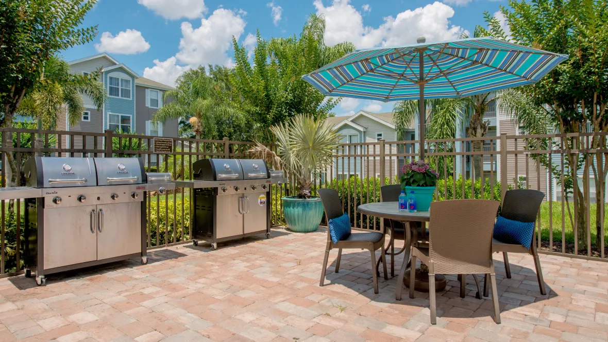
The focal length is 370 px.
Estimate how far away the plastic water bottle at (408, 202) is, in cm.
348.6
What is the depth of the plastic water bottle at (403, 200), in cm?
353.3
